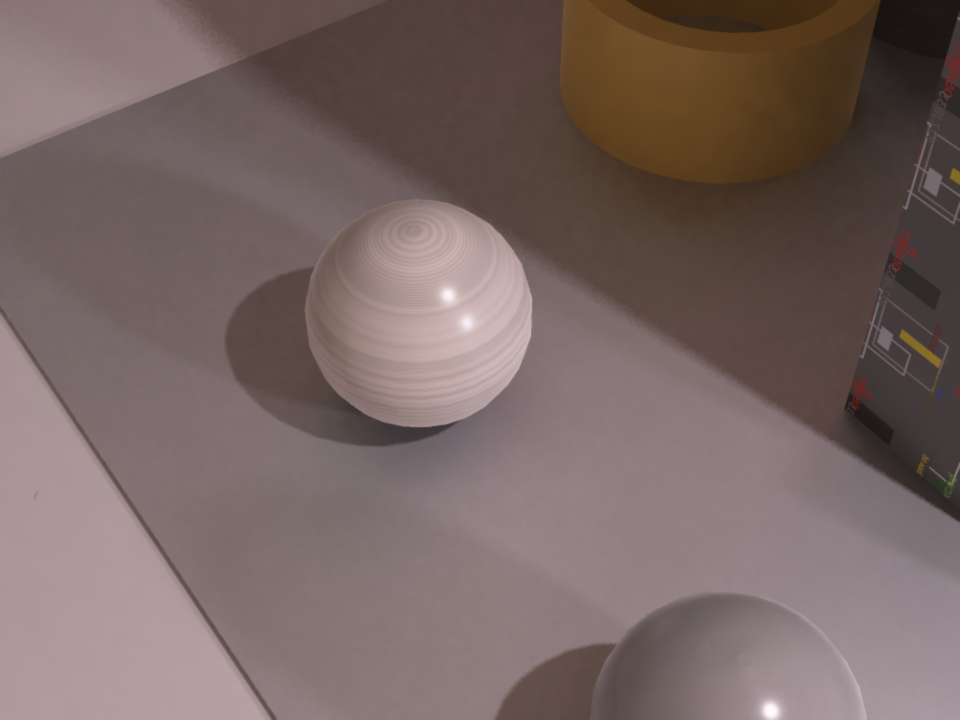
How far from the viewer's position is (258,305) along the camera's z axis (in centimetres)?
40.4

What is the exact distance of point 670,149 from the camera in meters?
0.430

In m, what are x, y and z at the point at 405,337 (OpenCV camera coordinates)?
(-0.017, -0.005, 0.335)

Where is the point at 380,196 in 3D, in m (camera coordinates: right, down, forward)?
(-0.030, -0.049, 0.433)

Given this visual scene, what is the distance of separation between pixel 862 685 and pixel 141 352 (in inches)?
8.05

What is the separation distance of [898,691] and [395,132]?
228 mm

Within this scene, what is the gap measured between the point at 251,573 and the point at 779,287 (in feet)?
0.551

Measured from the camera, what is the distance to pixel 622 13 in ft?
1.352

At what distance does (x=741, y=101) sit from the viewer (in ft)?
1.354

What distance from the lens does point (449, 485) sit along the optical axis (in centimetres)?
36.2

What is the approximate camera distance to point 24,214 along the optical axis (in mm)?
429

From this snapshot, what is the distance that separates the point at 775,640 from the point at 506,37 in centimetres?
27.1

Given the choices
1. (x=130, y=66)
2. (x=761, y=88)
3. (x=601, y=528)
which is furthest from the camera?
(x=130, y=66)

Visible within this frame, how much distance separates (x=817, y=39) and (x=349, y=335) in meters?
0.163

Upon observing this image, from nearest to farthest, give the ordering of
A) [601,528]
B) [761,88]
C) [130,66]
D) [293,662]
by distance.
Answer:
[293,662]
[601,528]
[761,88]
[130,66]

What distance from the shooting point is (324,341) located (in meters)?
0.346

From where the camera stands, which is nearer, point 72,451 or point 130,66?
point 72,451

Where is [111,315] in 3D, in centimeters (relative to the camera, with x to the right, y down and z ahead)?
(-10.2, -1.2, 40.1)

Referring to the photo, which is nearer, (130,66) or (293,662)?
(293,662)

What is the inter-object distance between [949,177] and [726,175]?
0.130m

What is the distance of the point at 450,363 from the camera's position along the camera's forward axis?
1.109 ft

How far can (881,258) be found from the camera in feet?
1.360

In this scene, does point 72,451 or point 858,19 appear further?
point 858,19
